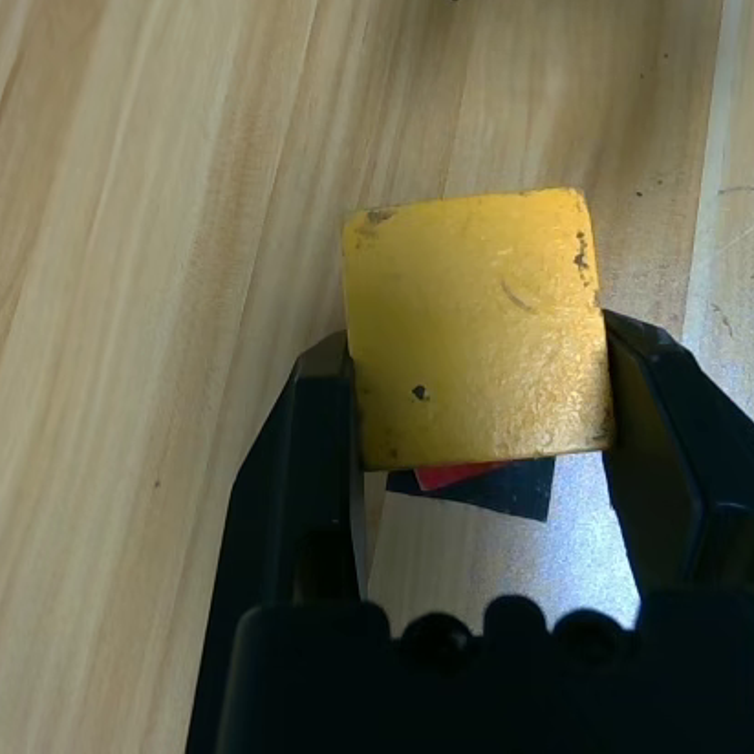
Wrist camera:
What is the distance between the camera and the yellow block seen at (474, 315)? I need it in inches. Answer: 4.4
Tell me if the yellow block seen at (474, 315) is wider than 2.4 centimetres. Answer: yep
